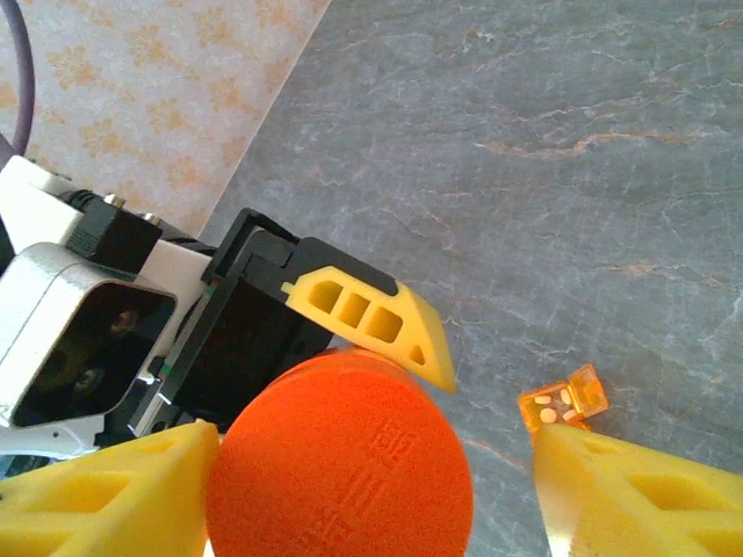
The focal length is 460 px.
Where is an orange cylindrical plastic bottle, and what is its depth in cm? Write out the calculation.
Pixel: (341, 463)
Endpoints: (219, 453), (463, 453)
Apparent span = 463 − 219 = 244 px
True span ≈ 4.5 cm
Distance from the camera = focal length × true span ÷ apparent span = 460 × 4.5 ÷ 244 = 8.5 cm
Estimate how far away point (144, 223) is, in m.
0.131
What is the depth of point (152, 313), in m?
0.134
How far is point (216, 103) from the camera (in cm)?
69.9
